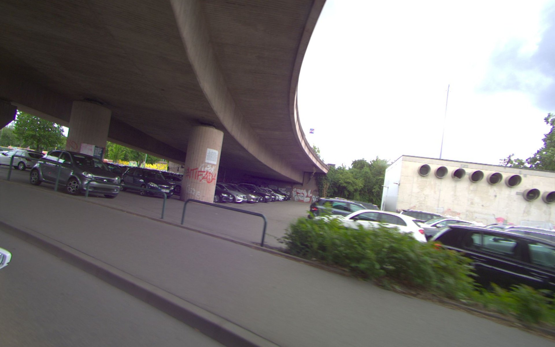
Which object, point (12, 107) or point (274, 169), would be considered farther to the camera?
point (274, 169)

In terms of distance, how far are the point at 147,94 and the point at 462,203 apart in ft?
91.9

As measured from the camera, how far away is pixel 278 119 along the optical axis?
865 inches

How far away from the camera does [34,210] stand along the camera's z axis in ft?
21.5

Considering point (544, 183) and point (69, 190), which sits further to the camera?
point (544, 183)

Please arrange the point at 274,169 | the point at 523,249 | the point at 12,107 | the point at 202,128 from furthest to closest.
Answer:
the point at 274,169, the point at 12,107, the point at 202,128, the point at 523,249

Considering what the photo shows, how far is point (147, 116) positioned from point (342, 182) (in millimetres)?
36208

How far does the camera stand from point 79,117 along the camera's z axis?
16.5 m

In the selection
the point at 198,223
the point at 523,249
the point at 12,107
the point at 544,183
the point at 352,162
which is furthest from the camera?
the point at 352,162

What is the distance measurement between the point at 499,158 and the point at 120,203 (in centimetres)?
5129

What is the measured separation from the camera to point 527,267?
519cm

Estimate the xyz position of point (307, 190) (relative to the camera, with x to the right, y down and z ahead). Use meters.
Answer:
(5.05, 1.60, 50.12)

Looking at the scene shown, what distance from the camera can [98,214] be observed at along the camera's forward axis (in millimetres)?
7216

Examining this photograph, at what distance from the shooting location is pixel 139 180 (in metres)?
16.0

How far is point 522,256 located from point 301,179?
4431cm

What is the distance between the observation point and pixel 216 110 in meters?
15.0

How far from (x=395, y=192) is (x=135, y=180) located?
24.6 meters

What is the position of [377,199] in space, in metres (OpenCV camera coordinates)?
(18.45, 3.34, 53.55)

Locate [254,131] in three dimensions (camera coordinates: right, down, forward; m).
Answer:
(-2.26, -4.38, 26.11)

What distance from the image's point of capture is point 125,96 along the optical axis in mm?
15349

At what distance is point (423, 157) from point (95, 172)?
27.5m

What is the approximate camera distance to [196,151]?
54.6 feet

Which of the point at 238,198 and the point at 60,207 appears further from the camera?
the point at 238,198
